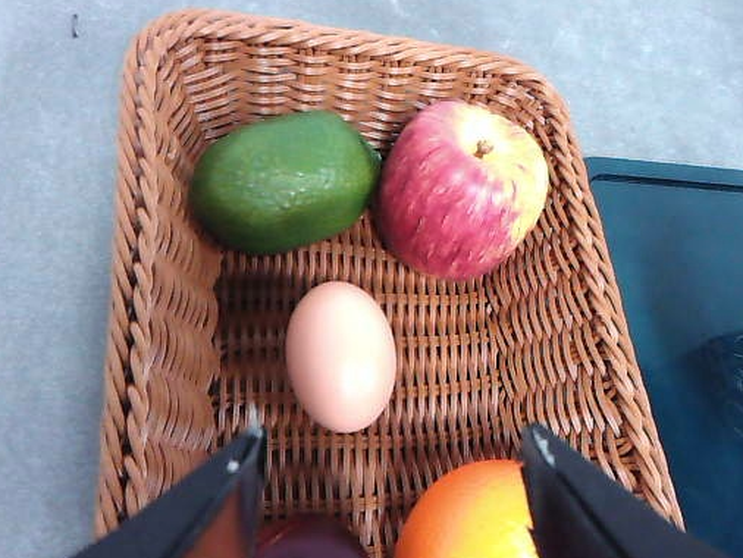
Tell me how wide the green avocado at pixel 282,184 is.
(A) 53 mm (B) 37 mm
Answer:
A
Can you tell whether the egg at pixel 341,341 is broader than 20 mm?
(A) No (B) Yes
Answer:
B
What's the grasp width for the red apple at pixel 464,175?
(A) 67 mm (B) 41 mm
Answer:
A
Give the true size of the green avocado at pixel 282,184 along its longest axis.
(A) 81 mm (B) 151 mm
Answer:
A
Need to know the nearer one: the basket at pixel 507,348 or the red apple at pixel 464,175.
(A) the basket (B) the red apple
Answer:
B
